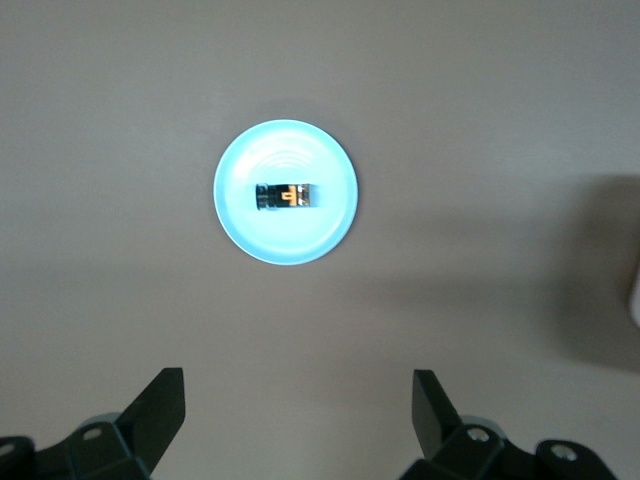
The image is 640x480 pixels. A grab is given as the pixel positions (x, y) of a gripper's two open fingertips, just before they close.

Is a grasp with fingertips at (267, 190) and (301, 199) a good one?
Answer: No

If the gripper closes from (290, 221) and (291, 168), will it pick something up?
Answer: Yes

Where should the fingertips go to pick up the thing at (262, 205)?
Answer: [[284, 175], [286, 214]]

